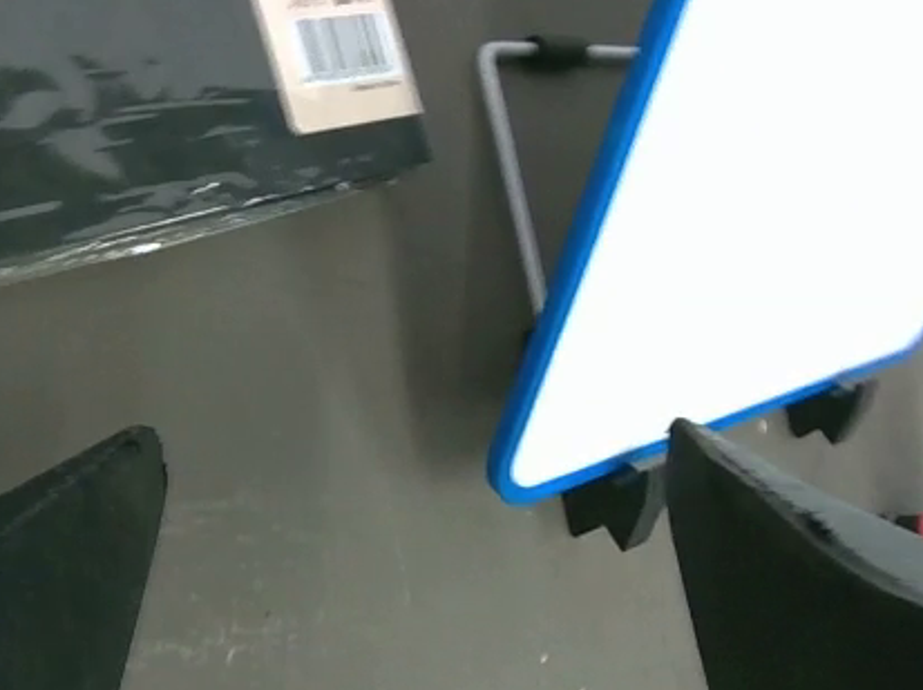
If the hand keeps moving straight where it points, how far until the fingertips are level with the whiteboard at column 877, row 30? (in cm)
around 13.7 cm
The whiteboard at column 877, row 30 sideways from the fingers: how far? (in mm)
right by 127 mm
